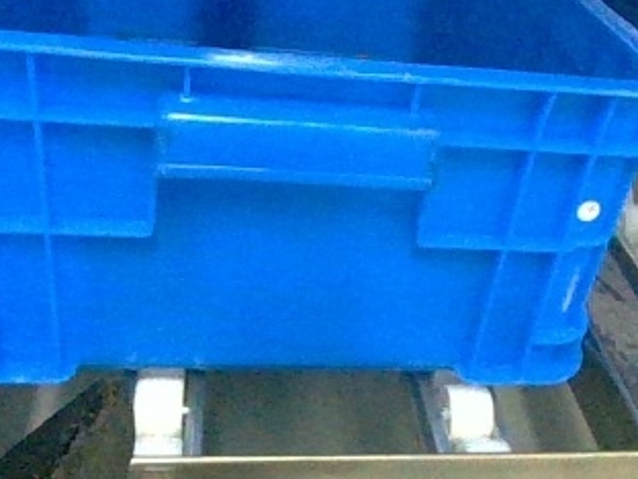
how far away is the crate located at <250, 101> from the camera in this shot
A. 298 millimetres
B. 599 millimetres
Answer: A
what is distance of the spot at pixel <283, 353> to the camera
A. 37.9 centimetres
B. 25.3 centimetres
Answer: A
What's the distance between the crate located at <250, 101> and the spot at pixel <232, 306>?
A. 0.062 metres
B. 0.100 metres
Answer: B
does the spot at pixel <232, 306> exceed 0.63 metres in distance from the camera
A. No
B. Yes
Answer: A
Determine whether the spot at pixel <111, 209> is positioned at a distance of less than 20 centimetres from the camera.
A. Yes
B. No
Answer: B
